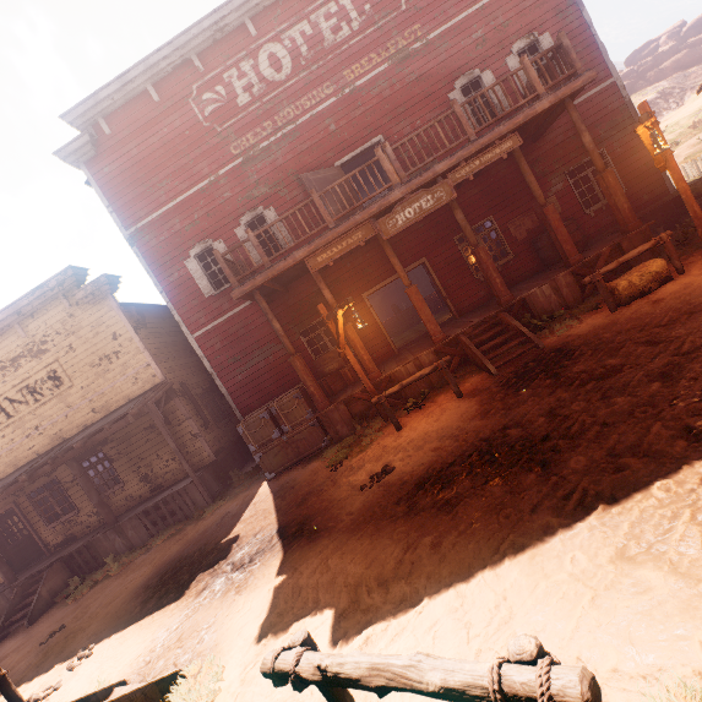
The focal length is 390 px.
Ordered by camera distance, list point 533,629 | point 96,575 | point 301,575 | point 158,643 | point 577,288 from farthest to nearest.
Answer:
point 96,575 → point 577,288 → point 158,643 → point 301,575 → point 533,629

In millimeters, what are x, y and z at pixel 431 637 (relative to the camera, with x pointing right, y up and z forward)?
(646, -2281, 3014)

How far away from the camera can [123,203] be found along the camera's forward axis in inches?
527

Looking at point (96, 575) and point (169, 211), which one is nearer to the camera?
point (96, 575)

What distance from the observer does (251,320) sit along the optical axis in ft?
44.1

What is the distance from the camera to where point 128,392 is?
1375 cm

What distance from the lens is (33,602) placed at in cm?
1102

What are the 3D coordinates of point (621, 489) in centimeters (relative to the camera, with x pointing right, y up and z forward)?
(243, -125, 340)

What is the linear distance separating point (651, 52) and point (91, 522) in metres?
74.2

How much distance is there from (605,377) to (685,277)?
4.01 m

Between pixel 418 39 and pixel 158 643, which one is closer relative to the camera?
pixel 158 643

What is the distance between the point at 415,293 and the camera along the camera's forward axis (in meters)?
10.3

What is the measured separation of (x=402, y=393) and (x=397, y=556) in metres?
6.26

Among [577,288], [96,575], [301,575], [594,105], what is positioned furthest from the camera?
[594,105]

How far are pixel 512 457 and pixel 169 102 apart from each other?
14.6 meters

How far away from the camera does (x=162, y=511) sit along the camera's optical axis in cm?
1205

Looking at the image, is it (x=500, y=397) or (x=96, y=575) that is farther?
(x=96, y=575)

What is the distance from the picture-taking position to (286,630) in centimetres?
419

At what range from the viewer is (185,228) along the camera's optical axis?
13.3m

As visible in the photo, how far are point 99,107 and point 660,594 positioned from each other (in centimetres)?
1722

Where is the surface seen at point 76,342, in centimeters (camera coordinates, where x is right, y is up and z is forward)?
(-936, 26, 1373)

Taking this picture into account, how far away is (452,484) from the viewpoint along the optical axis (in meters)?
5.14

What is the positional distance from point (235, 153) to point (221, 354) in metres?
6.57
